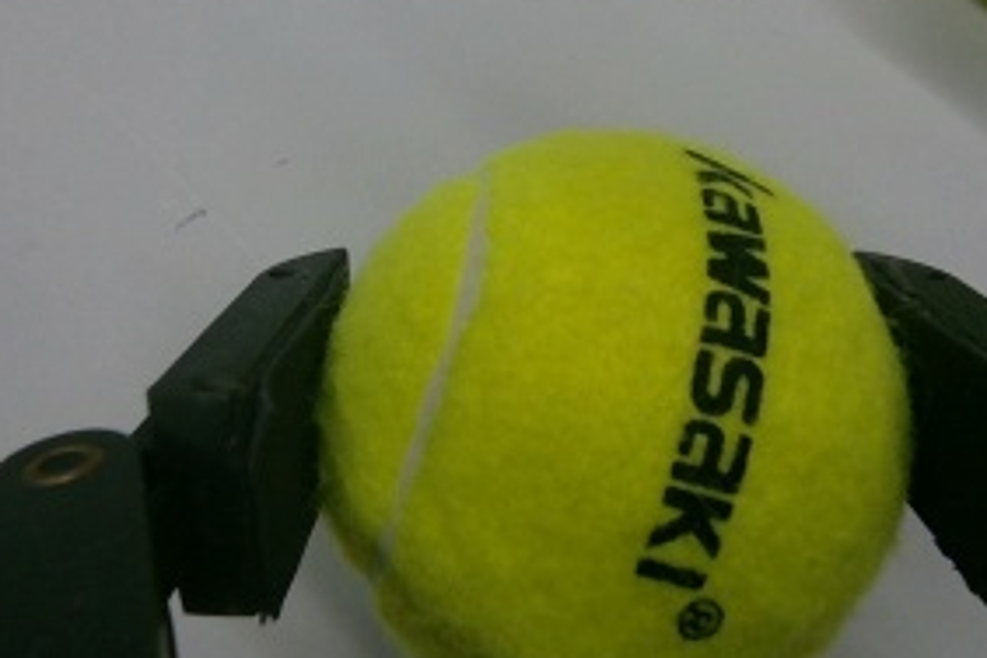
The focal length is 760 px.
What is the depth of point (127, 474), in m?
0.06
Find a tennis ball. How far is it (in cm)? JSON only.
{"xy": [614, 404], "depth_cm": 6.4}
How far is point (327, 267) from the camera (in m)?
0.09
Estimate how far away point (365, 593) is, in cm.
12.0
